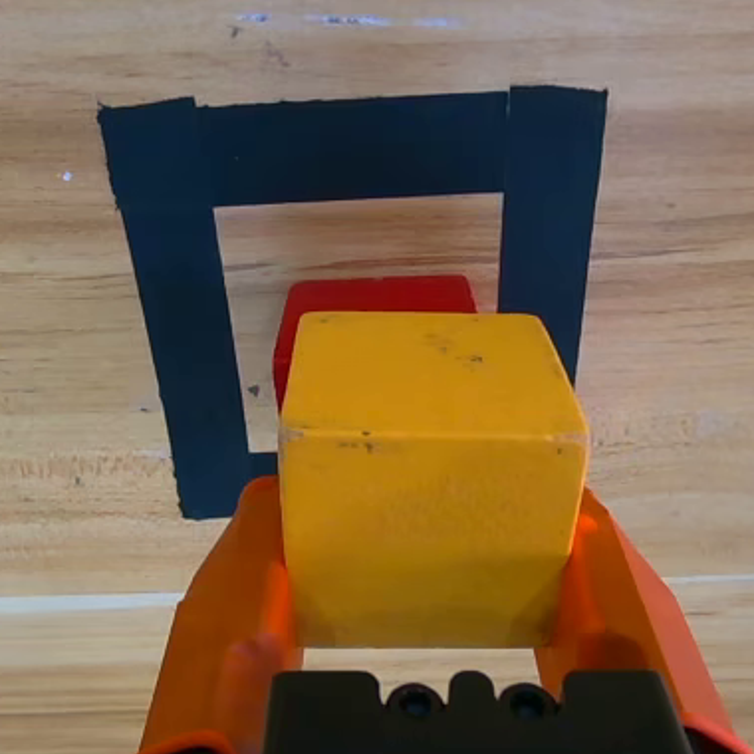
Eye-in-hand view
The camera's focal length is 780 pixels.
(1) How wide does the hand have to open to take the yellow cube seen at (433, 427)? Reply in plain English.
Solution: Width-wise, the yellow cube seen at (433, 427) comes in at 4.3cm.
